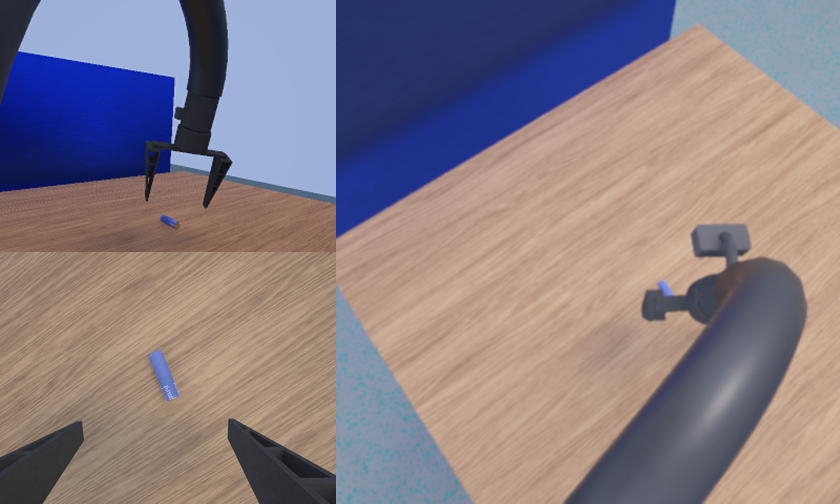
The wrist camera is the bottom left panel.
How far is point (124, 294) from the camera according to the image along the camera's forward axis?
0.712 feet

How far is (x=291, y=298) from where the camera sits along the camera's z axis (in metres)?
0.195

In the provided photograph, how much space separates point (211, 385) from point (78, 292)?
0.181m

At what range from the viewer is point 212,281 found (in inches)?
8.12

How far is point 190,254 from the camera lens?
212 mm

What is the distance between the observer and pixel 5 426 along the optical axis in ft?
0.731

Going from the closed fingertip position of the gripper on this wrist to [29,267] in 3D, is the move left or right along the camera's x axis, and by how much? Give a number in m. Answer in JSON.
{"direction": "left", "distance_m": 0.156}

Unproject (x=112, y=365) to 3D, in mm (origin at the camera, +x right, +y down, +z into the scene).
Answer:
(-60, -14, 213)

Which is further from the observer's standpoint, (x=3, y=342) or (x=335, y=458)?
(x=3, y=342)

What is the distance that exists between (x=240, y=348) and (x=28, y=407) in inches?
9.37

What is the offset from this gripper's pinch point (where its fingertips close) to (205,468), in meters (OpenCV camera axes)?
(0.046, 0.050, 0.048)

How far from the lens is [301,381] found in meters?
0.188

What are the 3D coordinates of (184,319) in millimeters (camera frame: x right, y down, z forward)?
(17, -61, 207)

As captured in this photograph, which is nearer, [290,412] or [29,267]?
[290,412]

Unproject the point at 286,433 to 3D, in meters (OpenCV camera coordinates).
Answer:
(0.112, 0.053, 0.186)

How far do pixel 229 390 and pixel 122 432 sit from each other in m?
0.117

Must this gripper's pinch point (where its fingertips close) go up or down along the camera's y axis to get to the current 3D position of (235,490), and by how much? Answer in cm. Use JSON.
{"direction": "down", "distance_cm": 6.9}

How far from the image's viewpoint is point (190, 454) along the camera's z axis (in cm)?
19.6

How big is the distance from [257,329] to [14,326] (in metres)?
0.272

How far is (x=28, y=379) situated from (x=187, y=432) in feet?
0.615

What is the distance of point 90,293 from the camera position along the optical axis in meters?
0.222

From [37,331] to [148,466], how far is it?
194 mm

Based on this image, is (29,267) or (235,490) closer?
(235,490)

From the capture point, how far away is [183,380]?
202 mm

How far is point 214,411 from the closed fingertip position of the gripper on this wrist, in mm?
75
